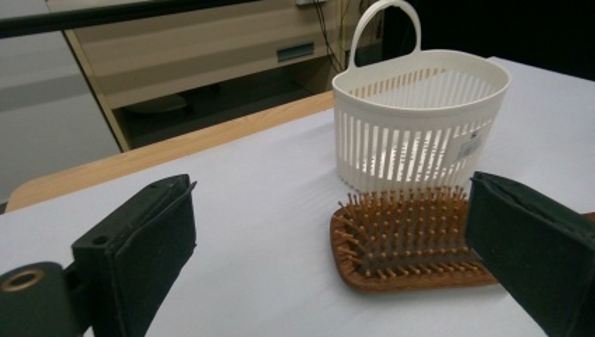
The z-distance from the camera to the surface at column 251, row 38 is 137.4 cm.
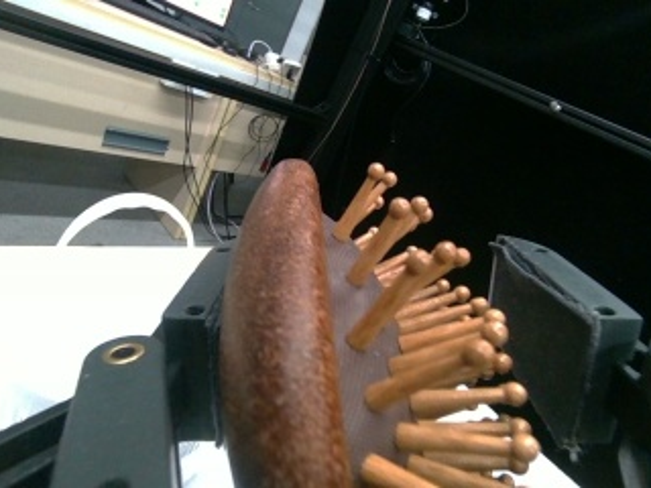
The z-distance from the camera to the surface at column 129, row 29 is 123.2 cm.
